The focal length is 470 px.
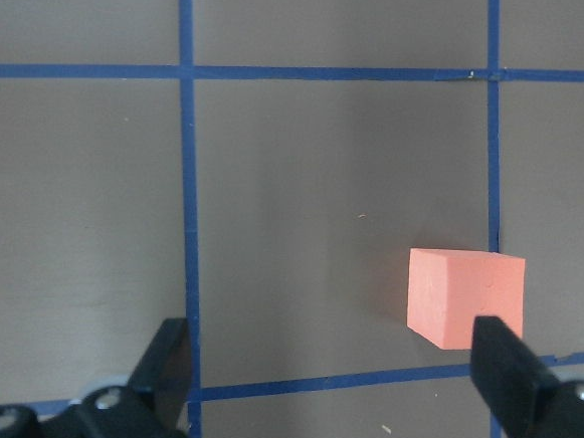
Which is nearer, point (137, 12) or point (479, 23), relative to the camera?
point (137, 12)

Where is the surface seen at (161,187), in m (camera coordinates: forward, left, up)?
(0.346, 0.096, 0.023)

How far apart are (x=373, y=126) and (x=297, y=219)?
0.311ft

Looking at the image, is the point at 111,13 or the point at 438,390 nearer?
the point at 111,13

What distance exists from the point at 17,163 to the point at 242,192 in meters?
0.159

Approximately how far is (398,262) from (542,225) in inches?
5.01

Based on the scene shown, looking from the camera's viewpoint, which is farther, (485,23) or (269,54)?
(485,23)

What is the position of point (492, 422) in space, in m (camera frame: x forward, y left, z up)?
(0.382, -0.164, -0.167)

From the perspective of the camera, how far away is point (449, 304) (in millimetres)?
313

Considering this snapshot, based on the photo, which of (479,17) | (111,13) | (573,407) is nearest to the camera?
(573,407)

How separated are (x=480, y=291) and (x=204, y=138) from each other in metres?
0.223

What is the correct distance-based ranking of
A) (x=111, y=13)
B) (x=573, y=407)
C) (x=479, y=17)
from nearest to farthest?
(x=573, y=407), (x=111, y=13), (x=479, y=17)

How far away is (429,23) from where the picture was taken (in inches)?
14.57

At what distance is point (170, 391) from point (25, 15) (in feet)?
1.053

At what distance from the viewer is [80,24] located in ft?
1.103

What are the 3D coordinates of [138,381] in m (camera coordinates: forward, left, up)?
(0.111, 0.036, -0.038)

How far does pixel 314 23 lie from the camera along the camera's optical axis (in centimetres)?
35.8

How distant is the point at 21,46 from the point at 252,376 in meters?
0.290

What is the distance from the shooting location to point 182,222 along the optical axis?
0.348 meters

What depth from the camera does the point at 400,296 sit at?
37.1cm

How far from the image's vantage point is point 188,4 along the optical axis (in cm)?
34.5

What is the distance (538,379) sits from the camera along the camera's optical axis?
108 millimetres

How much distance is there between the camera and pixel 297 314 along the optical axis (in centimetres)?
36.0
